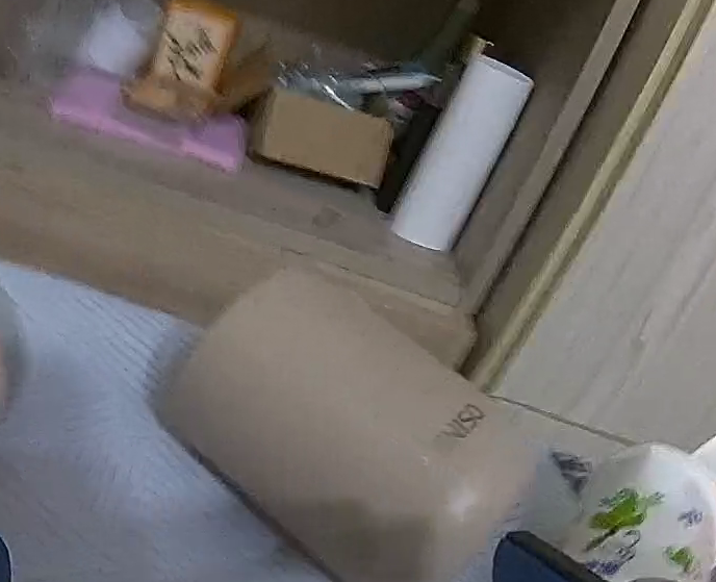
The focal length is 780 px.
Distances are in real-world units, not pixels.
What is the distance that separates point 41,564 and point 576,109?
0.511 m

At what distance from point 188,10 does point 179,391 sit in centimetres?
56.6

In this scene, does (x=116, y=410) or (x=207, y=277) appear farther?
(x=207, y=277)

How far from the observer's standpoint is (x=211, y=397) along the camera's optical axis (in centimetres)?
23.7

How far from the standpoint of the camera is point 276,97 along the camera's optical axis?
2.225 feet

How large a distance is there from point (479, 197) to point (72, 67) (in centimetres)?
40.2

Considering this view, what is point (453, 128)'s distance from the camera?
65.7 cm

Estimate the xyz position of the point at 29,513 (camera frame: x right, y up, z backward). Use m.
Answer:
(-0.100, -0.068, -0.217)

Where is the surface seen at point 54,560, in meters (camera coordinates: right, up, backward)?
(-0.089, -0.080, -0.208)

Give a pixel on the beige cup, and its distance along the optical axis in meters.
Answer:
(341,444), 0.224 meters

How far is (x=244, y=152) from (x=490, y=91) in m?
0.234

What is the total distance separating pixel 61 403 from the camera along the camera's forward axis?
0.261m

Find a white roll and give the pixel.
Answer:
(461,152)

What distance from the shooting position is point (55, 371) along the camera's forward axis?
0.273 metres

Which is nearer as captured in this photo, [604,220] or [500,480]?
[500,480]

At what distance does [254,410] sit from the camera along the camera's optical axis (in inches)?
9.11

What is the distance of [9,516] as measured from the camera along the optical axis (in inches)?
8.38

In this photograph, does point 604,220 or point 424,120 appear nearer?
point 604,220

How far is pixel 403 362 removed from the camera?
237 mm
